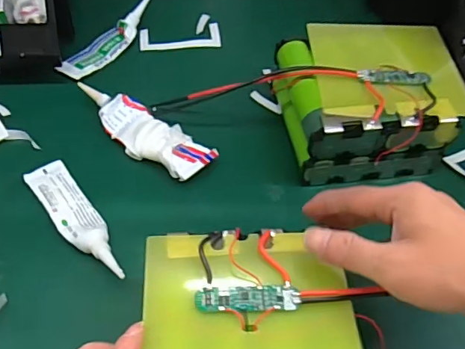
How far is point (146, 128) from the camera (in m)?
0.476
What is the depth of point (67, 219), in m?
0.418
